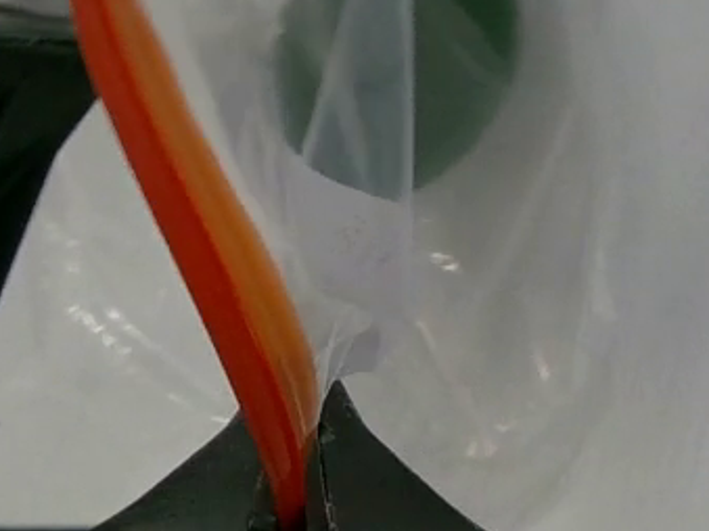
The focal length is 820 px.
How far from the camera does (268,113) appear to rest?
288mm

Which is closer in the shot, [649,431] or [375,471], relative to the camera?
[375,471]

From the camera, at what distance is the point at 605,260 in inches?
9.82

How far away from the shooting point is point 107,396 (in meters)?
0.32

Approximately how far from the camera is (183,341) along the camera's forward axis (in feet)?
1.01

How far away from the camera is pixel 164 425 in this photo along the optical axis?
31.4cm

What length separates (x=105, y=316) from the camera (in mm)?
321

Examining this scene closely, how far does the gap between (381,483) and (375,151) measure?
0.19 m

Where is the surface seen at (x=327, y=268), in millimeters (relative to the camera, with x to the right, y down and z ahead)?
(-10, 1, 288)

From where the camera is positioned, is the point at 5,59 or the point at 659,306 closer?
the point at 5,59

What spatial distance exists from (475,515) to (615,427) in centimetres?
5.4

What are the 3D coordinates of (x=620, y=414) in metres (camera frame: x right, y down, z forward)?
(0.080, 0.045, 0.251)

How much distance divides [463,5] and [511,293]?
9.2 centimetres

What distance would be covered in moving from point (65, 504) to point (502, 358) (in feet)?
0.64

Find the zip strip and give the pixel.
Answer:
[185,172]

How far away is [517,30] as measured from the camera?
0.834 ft

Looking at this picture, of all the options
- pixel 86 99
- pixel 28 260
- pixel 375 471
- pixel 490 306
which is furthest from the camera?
pixel 28 260

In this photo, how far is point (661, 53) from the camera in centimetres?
24.0
